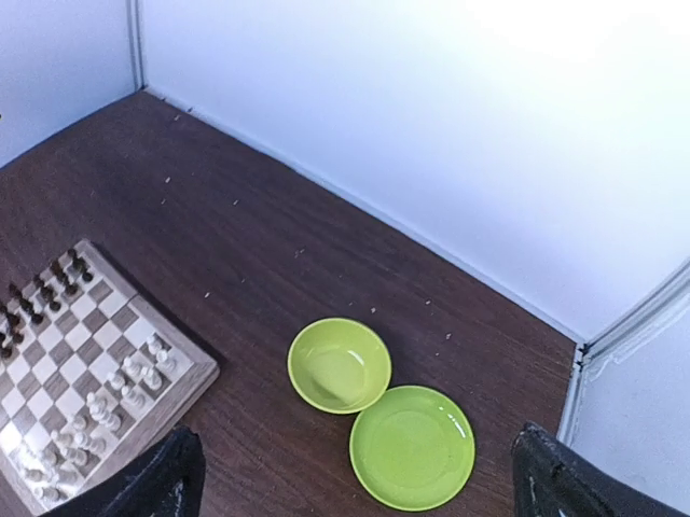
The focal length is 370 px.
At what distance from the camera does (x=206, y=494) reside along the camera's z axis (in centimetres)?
30.6

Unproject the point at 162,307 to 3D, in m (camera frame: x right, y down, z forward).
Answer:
(-0.245, 0.067, 0.431)

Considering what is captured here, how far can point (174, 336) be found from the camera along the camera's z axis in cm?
38.5

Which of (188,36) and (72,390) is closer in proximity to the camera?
(72,390)

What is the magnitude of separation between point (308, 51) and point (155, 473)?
590mm

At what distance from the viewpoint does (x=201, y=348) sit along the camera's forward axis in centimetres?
41.0

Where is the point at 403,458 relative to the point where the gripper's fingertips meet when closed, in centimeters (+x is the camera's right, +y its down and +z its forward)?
(5.9, 17.6, 27.9)

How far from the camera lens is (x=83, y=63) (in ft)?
2.00

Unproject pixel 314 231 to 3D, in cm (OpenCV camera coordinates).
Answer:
(-5.7, -3.9, 56.8)

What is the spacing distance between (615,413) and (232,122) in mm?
865

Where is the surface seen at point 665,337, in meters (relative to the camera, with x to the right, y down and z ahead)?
(0.460, 0.119, 0.387)

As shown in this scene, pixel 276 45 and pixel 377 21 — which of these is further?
pixel 276 45

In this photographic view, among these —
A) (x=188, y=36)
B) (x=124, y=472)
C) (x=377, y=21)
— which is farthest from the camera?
(x=188, y=36)

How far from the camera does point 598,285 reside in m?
0.49

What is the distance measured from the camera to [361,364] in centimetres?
42.5

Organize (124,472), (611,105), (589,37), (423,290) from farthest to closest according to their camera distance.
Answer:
(423,290) → (611,105) → (589,37) → (124,472)

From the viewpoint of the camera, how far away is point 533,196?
0.47 metres

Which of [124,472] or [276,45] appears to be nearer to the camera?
[124,472]

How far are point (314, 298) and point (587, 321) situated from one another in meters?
0.46

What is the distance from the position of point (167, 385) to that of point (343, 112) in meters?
0.47

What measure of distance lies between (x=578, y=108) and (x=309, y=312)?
0.44 meters

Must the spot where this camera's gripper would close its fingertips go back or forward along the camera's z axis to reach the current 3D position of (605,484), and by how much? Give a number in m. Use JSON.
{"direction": "back", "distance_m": 0.039}

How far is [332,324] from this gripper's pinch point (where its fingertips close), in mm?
327

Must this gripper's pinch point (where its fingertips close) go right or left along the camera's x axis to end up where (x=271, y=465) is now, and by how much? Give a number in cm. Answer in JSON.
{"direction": "left", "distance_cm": 8.7}

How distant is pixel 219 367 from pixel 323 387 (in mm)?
126

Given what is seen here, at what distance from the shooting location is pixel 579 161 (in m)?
0.41

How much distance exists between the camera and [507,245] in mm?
545
